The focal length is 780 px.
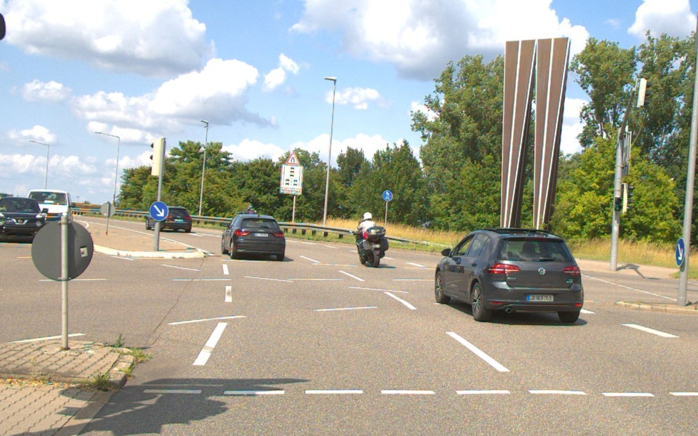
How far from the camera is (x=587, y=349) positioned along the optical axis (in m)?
9.90

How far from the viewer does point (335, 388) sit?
732cm

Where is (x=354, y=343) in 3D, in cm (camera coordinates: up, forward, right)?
(-152, 1003, 8)

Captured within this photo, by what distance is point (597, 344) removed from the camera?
1045 cm

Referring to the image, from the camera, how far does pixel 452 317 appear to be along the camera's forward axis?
1305 cm

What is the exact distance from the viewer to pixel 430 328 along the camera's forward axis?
11610 millimetres

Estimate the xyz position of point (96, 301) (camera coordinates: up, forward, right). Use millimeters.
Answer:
(-1313, 13189, -4158)

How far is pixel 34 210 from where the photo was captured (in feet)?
97.5

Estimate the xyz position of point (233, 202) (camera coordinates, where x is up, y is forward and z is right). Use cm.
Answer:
(150, 7919, -1154)

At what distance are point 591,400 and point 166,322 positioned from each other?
6496 millimetres

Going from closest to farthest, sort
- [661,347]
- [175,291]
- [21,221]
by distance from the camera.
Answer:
[661,347] < [175,291] < [21,221]

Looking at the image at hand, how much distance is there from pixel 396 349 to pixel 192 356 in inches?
98.5

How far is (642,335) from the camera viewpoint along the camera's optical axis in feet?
37.9

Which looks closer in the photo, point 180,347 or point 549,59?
point 180,347

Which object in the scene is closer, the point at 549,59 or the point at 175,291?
the point at 175,291

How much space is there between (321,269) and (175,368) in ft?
50.1

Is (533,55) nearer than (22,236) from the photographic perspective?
No

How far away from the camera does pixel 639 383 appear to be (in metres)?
7.75

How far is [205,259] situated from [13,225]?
7.56 m

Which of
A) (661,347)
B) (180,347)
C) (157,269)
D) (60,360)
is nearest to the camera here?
(60,360)

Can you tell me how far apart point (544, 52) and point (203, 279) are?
32.9m

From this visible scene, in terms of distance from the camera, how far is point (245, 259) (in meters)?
25.9

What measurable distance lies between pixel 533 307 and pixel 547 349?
5.91 ft
